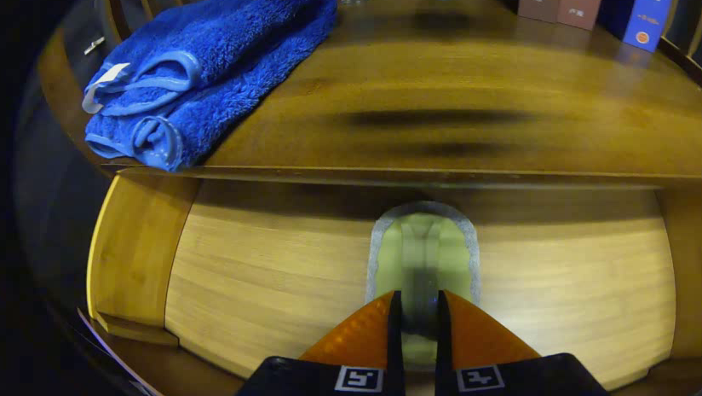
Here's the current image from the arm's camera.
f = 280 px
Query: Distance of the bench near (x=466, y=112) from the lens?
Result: 0.104 metres.
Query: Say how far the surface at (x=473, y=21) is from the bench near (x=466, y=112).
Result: 0.128 metres.
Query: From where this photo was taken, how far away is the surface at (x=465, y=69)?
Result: 0.121 metres.
